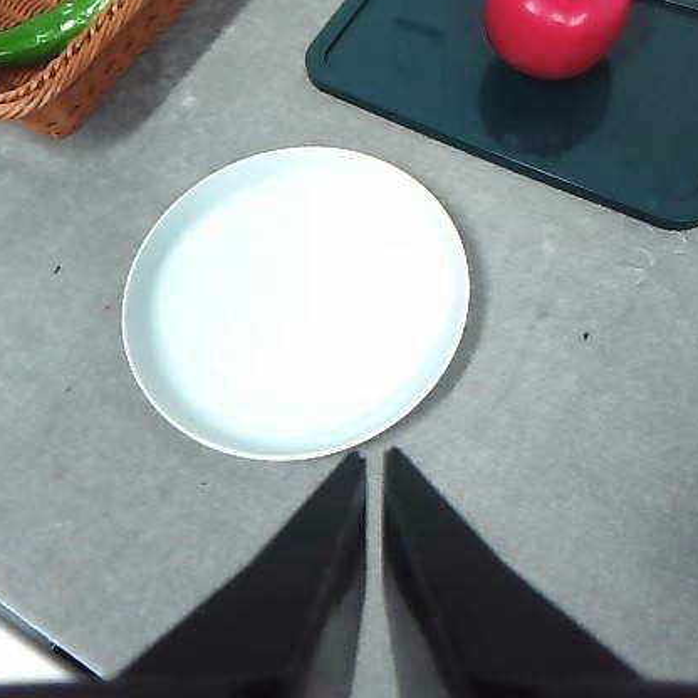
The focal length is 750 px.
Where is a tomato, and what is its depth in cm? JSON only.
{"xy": [559, 4], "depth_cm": 41.3}
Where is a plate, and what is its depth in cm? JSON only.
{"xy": [297, 302], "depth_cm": 41.3}
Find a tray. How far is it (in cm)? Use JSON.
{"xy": [677, 93], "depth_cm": 45.2}
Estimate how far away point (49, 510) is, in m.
0.38
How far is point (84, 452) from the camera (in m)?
0.39
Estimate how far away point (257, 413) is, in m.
0.39
